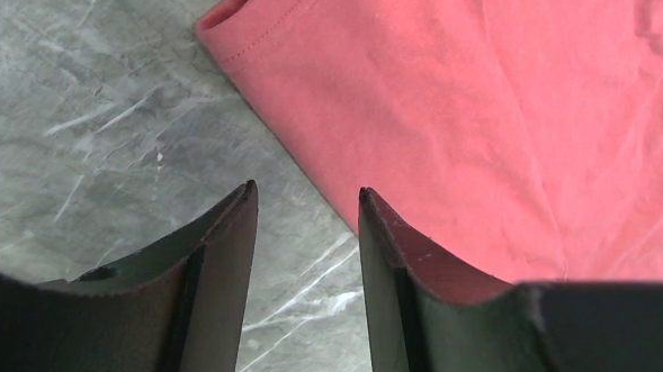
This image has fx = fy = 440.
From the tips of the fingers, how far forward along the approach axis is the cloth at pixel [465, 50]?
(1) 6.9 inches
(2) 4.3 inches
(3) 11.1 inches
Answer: (2)
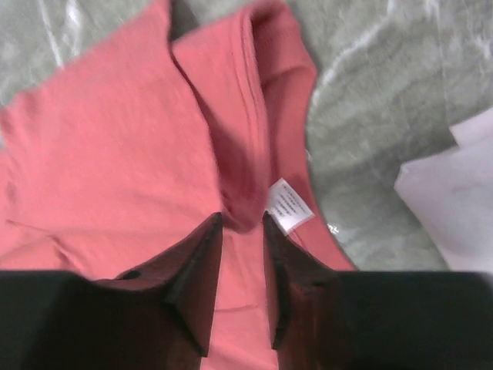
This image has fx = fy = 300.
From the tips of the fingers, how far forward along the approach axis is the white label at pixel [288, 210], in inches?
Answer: 0.7 inches.
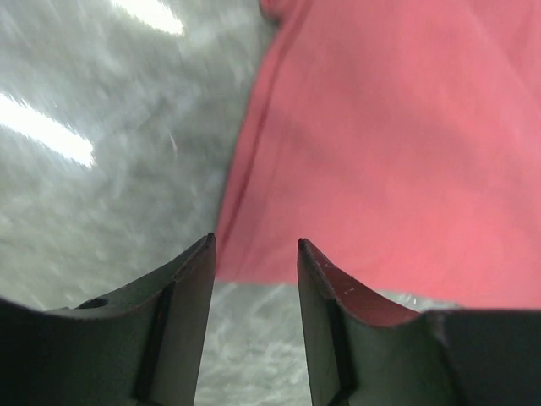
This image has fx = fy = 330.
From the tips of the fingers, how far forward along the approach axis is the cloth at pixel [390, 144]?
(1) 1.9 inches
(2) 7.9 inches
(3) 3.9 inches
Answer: (3)
